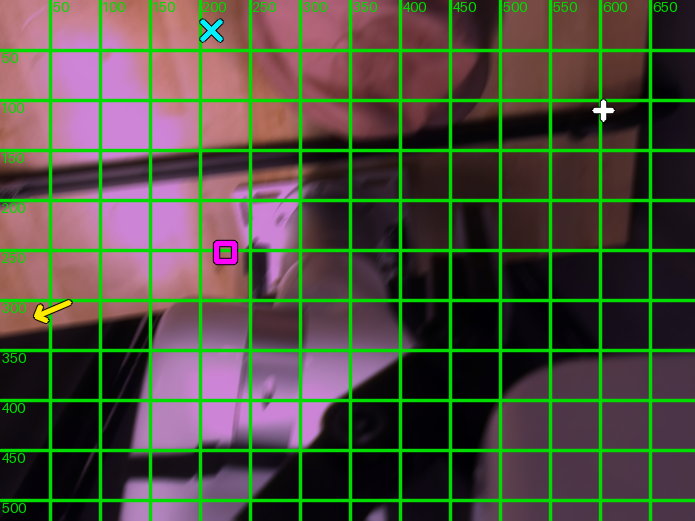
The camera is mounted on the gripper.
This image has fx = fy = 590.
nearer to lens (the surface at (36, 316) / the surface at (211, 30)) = surface at (211, 30)
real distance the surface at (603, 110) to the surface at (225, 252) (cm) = 45
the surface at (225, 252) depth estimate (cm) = 68
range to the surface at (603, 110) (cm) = 62
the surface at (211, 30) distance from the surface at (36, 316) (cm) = 38
